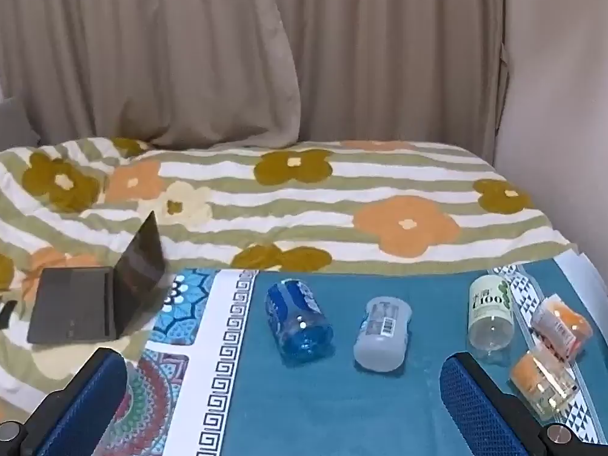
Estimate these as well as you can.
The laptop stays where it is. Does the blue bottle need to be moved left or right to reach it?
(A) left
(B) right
(A)
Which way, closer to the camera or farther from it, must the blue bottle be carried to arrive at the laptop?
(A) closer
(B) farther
(B)
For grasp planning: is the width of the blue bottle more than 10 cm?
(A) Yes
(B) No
(B)
